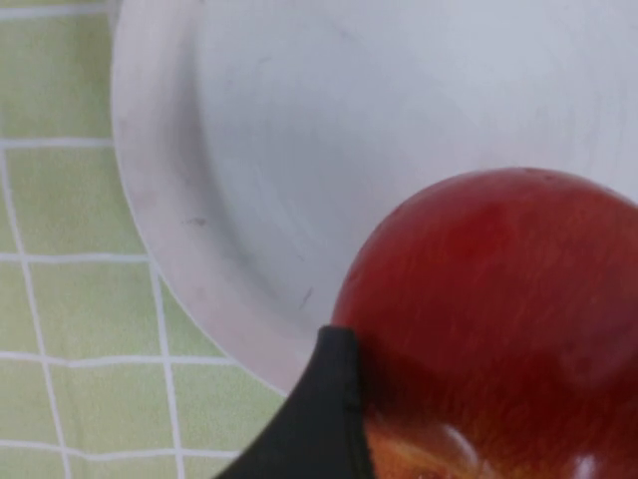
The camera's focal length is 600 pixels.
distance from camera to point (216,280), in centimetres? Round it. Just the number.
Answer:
20
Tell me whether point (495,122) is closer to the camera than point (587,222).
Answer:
No
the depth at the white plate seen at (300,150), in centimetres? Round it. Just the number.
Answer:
19
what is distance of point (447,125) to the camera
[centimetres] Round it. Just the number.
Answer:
18
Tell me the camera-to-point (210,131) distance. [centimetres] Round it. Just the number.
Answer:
19
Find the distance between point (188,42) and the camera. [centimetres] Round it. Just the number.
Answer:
18
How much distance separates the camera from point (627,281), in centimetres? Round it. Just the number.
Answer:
9
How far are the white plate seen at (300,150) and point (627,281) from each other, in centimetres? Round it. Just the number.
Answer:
12
